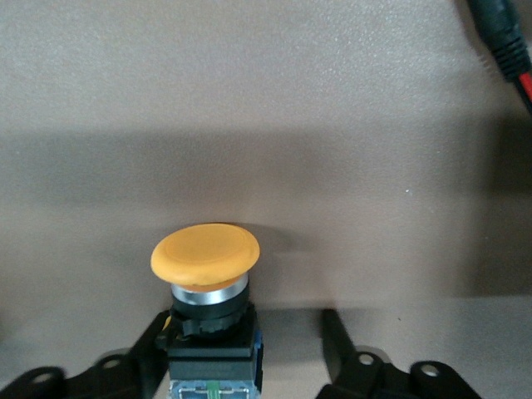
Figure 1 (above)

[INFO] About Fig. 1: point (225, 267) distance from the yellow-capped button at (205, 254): 1 centimetre
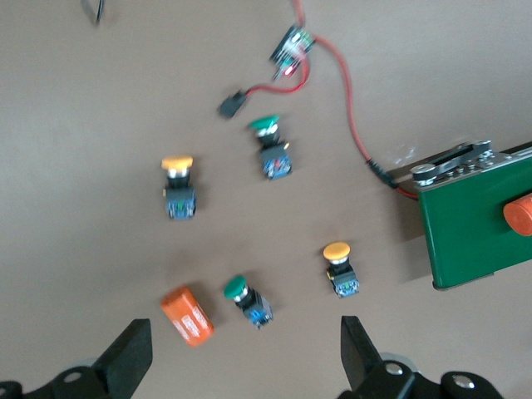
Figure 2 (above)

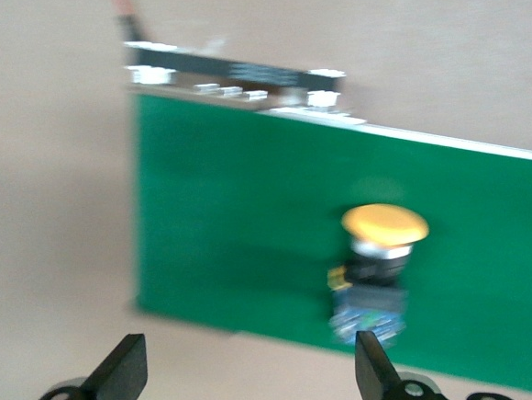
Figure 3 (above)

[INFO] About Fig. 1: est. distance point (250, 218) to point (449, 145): 8 centimetres
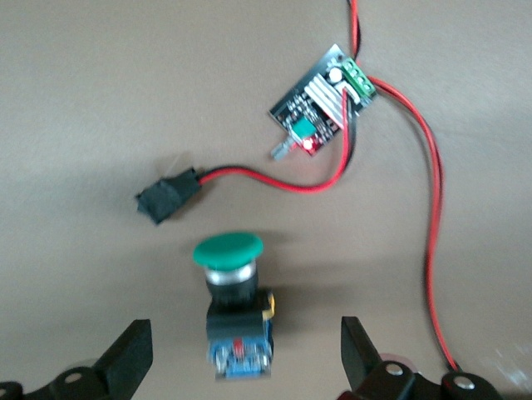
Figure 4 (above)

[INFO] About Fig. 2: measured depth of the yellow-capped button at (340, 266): 47 centimetres
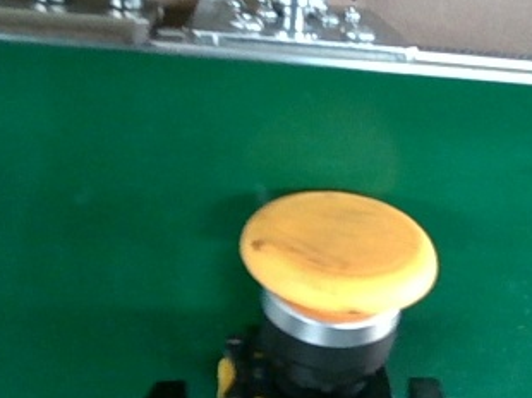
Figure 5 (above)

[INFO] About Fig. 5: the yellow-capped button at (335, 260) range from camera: 13 centimetres
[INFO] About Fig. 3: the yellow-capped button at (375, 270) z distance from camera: 21 centimetres
